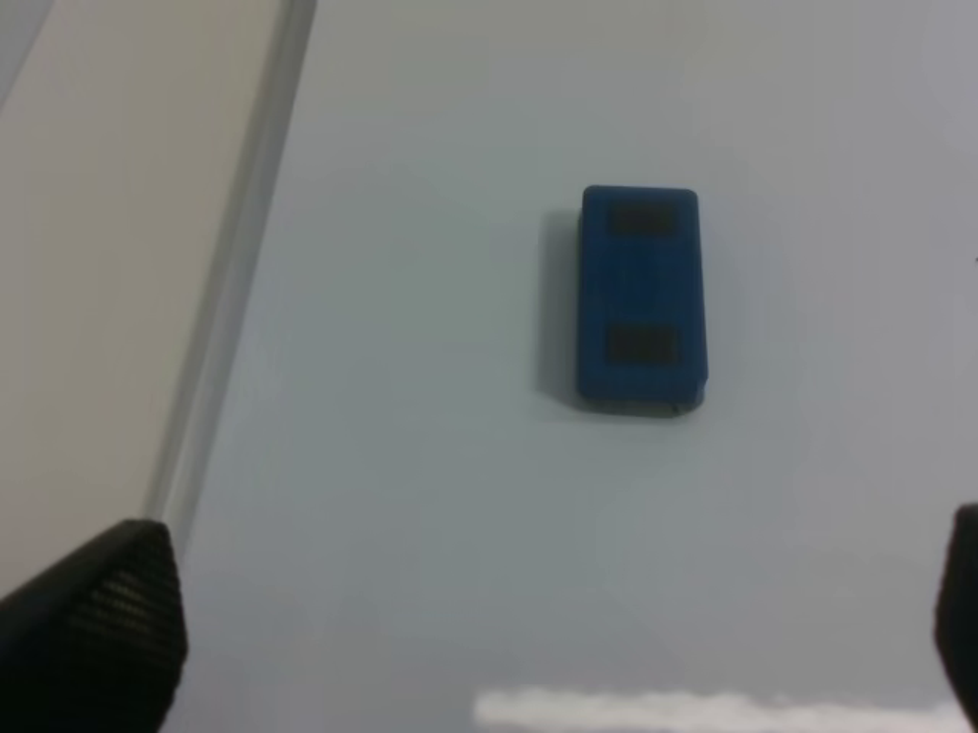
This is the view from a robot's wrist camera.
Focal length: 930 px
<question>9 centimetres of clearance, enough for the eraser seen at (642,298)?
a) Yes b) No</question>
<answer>a</answer>
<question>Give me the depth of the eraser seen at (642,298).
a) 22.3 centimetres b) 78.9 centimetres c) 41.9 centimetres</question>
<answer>c</answer>
